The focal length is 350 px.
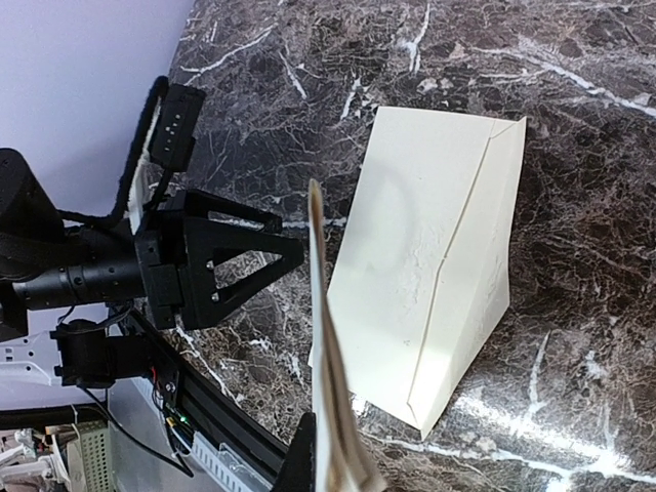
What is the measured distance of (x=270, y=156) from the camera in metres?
0.336

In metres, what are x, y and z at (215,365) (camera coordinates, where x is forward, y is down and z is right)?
(0.366, 0.132, -0.115)

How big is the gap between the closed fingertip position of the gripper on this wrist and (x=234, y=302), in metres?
0.131

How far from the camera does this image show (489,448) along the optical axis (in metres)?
0.186

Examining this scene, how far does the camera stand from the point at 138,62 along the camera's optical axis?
517mm

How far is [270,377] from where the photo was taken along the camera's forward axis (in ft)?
1.024

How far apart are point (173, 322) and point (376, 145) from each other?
19.1 centimetres

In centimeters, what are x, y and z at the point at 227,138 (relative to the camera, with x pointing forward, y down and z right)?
(38.6, -12.5, -10.6)

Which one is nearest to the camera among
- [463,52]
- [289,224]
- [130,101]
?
[463,52]

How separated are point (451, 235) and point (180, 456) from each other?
446 mm

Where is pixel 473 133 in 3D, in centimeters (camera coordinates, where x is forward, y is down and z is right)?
(21.3, -7.6, 10.4)

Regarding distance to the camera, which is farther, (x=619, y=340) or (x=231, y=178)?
(x=231, y=178)

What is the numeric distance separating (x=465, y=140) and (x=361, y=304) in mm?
139

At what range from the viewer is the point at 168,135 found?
18.7 cm

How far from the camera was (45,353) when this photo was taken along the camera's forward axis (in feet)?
1.054

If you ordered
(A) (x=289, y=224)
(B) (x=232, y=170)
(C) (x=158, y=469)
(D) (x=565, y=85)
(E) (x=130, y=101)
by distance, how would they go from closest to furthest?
(D) (x=565, y=85)
(A) (x=289, y=224)
(B) (x=232, y=170)
(C) (x=158, y=469)
(E) (x=130, y=101)

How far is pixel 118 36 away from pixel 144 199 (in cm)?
50.8

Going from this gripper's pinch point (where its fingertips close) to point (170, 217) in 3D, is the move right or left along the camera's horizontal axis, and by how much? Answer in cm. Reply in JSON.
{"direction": "left", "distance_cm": 9.1}

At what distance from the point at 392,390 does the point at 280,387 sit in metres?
0.115

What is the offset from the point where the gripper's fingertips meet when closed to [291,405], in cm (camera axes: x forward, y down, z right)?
(20.0, 9.1, -2.5)

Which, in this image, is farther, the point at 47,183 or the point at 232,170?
the point at 47,183

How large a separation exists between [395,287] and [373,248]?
3.3 cm

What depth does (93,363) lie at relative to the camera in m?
0.362

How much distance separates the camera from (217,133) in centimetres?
40.0

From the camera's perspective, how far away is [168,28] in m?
0.537

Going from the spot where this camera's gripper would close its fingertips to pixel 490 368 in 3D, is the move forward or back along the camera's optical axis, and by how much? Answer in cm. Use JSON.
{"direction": "forward", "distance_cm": 10.1}

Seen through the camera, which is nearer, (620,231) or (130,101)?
(620,231)
